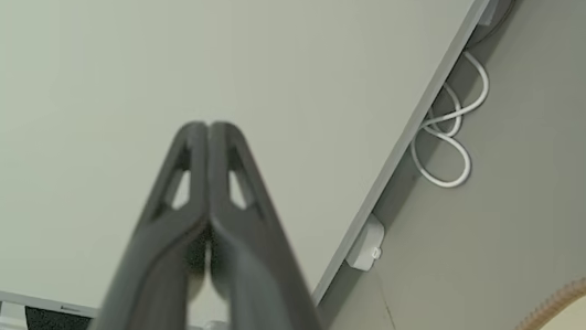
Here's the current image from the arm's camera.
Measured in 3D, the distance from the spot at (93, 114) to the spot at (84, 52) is 96 mm.
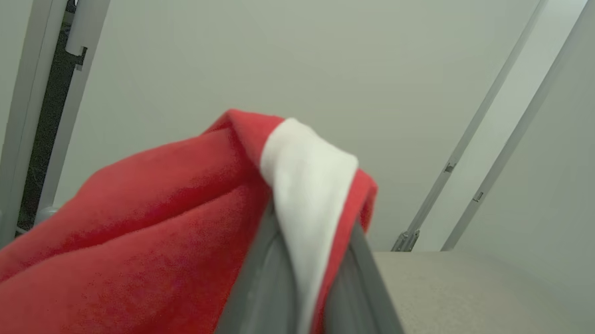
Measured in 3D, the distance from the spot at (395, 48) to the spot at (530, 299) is 624 mm.
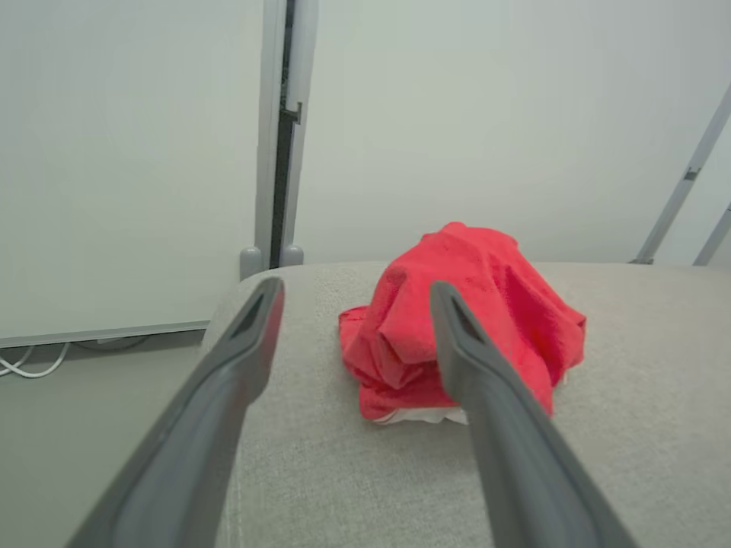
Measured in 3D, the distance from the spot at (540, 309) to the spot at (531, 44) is 660 mm.
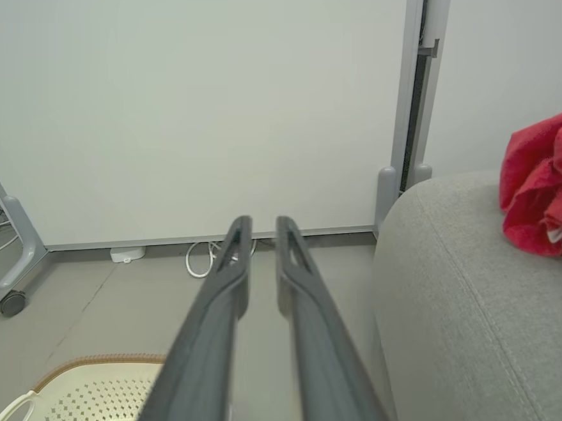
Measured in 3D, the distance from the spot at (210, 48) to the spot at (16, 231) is 719 mm.
